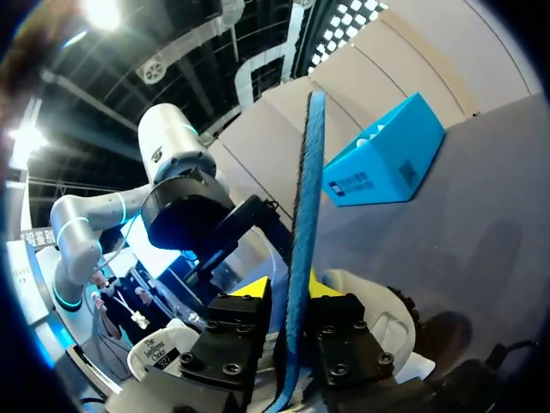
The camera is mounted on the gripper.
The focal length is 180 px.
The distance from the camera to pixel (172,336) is ten centimetres.
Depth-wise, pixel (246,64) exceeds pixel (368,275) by three hundred thirty-seven centimetres.
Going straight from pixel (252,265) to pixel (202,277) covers one hundred ninety-three centimetres.
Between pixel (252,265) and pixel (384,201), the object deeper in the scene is pixel (252,265).
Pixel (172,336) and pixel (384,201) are forty-four centimetres apart.
